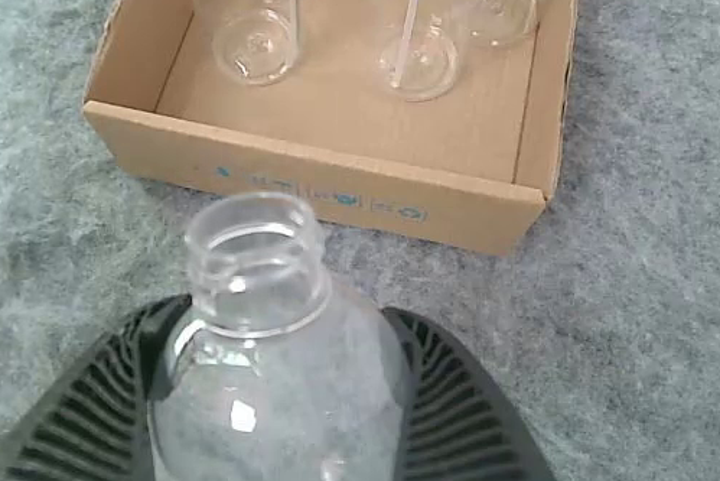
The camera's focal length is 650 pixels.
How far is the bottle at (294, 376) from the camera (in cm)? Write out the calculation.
Actual size ≈ 4.4 cm
Endpoints: (155, 376), (407, 376)
Size in the image = 407 - 155 = 252 px
Distance from the camera = focal length * actual size / size in the image = 650 * 4.4 / 252 = 11.3 cm
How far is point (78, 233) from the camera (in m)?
0.267
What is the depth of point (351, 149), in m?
0.273
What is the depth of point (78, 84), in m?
0.296
